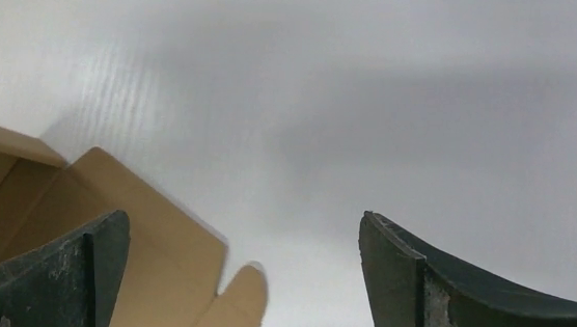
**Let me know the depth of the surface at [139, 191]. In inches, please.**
It's roughly 10.7 inches from the lens.

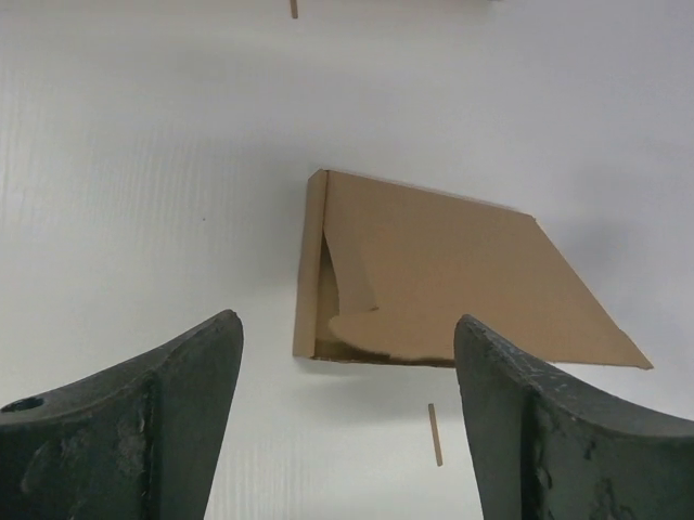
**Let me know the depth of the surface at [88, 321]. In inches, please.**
It's roughly 11.3 inches from the lens.

